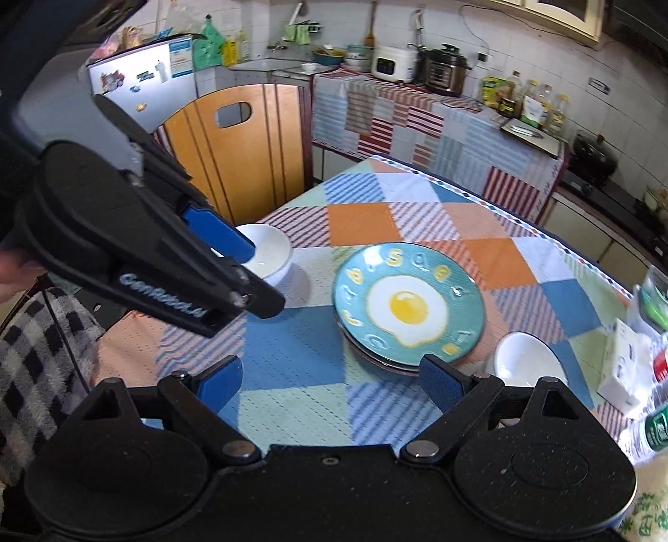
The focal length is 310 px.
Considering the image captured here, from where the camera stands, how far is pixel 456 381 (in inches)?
3.81

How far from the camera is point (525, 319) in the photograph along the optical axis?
1.402 feet

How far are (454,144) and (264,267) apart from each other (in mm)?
1212

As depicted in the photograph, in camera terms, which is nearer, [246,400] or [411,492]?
[411,492]

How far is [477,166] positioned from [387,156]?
28.80 inches

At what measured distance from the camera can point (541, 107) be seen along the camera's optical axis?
1.078 meters

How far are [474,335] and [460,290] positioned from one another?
8.1cm

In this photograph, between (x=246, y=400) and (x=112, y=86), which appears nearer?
(x=246, y=400)

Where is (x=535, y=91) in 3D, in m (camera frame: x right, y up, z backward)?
(1.051, 1.018, -1.083)

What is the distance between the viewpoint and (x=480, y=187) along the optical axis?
1.276 meters

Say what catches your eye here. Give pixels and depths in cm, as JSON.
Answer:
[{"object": "single white bowl", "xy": [267, 254], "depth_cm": 45.5}]

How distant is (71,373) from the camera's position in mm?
295

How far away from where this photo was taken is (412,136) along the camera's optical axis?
4.423 ft

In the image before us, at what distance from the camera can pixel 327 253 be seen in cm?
50.8

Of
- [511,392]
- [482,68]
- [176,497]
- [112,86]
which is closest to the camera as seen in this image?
[176,497]

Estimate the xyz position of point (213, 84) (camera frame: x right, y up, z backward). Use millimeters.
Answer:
(-914, 1629, -1935)

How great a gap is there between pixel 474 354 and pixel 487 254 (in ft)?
0.736

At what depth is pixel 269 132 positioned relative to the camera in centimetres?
68.6
